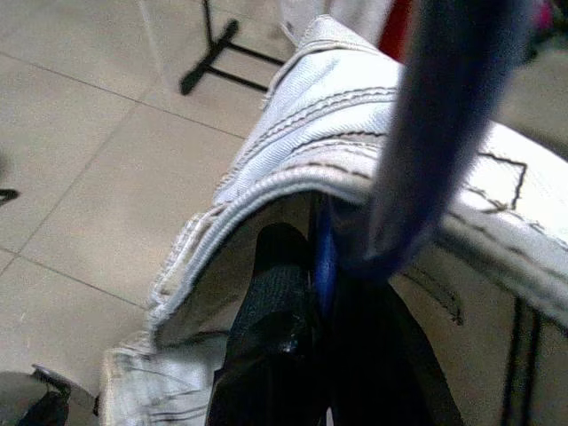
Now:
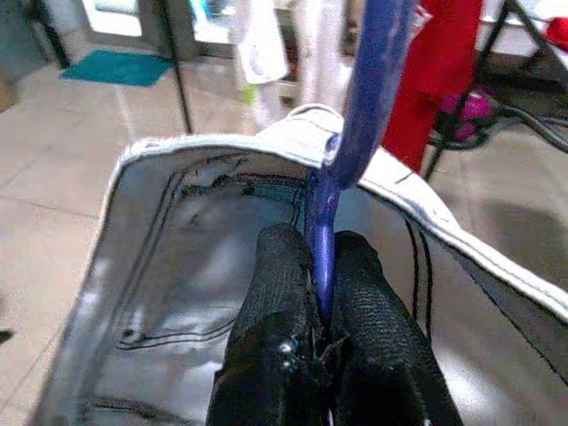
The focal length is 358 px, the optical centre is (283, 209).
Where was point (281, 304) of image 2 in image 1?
on the gripper
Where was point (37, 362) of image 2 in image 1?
[44, 222]
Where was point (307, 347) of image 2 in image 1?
on the gripper
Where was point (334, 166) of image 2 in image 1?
on the gripper
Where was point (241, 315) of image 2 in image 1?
on the gripper
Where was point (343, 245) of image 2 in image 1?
on the gripper
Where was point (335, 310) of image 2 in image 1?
on the gripper
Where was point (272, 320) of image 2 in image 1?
on the gripper
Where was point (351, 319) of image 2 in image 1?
on the gripper
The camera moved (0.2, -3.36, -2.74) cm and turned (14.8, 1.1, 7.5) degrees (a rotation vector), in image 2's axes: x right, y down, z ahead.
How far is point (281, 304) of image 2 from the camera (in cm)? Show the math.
Same point in image 1: it moves with the camera, so can't triangulate
Depth by eye ~ 6.2 cm
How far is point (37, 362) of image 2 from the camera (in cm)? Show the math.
Same point in image 1: (44, 222)
Lens distortion: small
Corrected for the turn = (44, 222) rotated by (-14.8, -1.1, -7.5) degrees = (30, 353)
Shift in y = 353 - 362 = -9 px, too small to triangulate
Depth by eye ~ 85.0 cm
